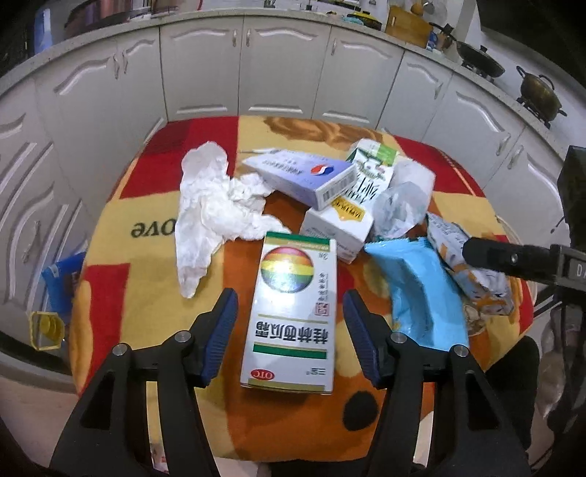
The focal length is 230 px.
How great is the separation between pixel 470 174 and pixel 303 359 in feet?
3.181

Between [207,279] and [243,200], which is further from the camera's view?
[243,200]

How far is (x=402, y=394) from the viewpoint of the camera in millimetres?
49

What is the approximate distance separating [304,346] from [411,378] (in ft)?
0.231

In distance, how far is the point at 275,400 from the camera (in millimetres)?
118

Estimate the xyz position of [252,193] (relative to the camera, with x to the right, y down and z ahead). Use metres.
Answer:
(-0.032, -0.040, 0.191)

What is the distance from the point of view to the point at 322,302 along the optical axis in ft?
0.435

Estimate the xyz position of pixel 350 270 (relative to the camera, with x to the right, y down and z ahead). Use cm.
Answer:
(5.0, 2.5, 18.0)

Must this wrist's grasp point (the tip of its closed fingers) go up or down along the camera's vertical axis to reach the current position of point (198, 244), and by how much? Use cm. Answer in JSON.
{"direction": "up", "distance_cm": 3.2}

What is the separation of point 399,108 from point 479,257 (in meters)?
1.354

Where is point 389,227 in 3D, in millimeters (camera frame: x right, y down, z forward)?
(82, -10, 173)

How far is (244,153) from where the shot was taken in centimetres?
25.3

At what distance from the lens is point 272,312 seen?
0.125 meters

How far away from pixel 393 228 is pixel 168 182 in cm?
22.6

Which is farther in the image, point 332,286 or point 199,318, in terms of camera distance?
point 332,286

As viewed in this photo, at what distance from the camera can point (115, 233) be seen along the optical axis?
0.552 ft

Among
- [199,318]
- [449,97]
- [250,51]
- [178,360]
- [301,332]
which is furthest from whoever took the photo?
[250,51]

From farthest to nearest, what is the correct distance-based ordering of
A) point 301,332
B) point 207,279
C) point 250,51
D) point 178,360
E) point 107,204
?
point 250,51
point 107,204
point 207,279
point 301,332
point 178,360

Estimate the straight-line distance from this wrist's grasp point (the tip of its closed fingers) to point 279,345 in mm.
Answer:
29

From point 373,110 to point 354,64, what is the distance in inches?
14.03

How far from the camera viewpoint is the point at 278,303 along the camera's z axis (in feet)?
0.424

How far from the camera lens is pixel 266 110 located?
3.979 ft

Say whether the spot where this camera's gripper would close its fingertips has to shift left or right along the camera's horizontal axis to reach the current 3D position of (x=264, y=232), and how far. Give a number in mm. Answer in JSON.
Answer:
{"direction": "left", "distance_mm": 20}

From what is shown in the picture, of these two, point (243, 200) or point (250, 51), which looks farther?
point (250, 51)

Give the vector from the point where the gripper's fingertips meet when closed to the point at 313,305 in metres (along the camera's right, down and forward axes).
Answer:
(0.014, 0.004, 0.001)

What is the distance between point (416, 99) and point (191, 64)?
48.75 inches

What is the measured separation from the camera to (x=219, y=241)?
0.175m
